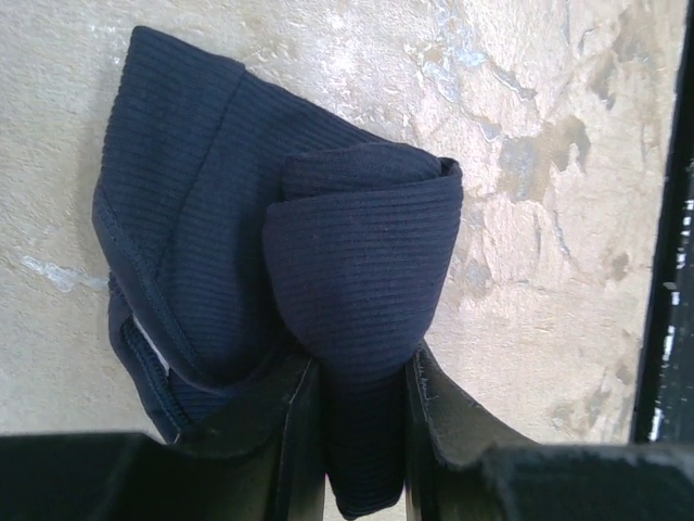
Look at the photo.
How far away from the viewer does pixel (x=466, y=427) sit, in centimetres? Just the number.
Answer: 7.4
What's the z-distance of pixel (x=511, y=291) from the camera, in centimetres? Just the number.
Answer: 18.3
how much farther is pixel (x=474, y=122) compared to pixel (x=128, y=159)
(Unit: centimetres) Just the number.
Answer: 4.7
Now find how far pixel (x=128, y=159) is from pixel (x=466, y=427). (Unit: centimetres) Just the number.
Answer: 9.7
